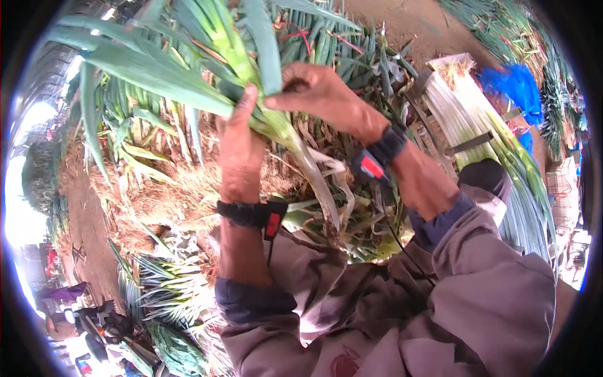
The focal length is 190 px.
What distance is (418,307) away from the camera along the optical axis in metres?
0.27

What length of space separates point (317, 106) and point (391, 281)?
0.39 m

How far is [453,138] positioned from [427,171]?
1.507 ft

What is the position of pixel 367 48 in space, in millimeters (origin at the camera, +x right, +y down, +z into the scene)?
(327, -688, 728)

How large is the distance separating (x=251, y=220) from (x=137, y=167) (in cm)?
52.5

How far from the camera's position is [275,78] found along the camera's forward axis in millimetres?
223

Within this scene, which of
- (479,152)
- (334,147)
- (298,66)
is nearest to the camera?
(298,66)

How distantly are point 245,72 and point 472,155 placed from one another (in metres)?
0.66

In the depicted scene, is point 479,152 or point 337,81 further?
point 479,152

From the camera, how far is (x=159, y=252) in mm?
795

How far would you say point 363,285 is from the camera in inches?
14.98

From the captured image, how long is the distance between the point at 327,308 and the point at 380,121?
0.38 metres

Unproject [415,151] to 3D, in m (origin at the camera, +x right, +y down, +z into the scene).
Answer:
(0.164, -0.051, 0.239)

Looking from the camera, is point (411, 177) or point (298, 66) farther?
point (411, 177)

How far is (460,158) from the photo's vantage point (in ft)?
1.64

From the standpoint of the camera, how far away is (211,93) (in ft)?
0.71

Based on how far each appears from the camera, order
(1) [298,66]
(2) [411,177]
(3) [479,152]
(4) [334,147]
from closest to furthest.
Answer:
(1) [298,66] → (2) [411,177] → (3) [479,152] → (4) [334,147]

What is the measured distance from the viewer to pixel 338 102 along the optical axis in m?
0.23

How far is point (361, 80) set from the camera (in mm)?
696

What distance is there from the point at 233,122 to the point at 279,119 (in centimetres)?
6.5

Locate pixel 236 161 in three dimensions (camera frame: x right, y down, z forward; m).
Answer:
(-0.091, -0.037, 0.260)

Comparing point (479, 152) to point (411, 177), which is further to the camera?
point (479, 152)

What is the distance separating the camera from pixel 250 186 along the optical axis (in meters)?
0.28
